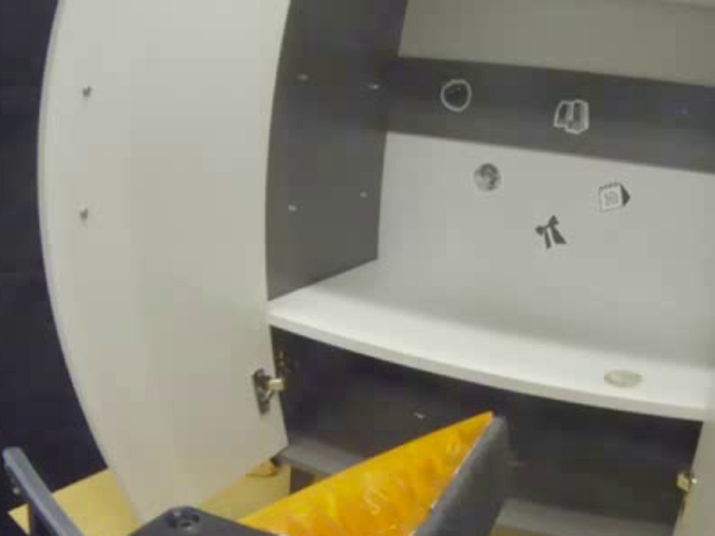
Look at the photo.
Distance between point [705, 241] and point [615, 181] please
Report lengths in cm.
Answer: ~14.6 cm
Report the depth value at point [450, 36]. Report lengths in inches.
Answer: Point [450, 36] sits about 28.9 in away.
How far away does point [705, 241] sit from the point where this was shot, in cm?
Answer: It's about 61.5 cm away.
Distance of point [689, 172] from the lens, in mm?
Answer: About 603 mm from the camera.
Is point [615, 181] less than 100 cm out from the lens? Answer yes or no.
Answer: yes
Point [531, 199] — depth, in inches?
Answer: Estimated at 28.9 in.
